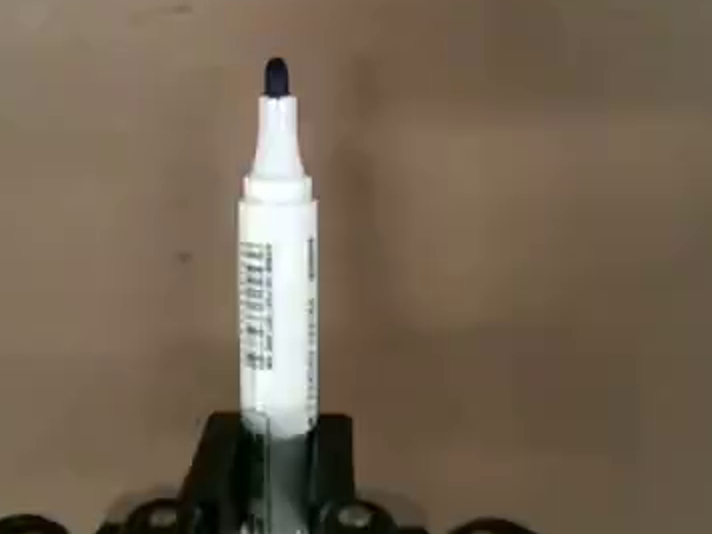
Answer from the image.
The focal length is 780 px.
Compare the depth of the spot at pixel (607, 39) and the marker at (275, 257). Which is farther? The spot at pixel (607, 39) is the more distant one.
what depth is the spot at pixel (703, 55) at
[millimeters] Close to 171 millimeters.
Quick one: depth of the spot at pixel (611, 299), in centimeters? It's 18.8 centimeters away.
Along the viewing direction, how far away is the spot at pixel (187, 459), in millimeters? Approximately 202 millimeters.
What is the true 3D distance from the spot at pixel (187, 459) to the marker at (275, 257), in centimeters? Just about 8.9 centimeters.
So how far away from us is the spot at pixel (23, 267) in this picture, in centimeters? Maybe 18.6 centimeters.
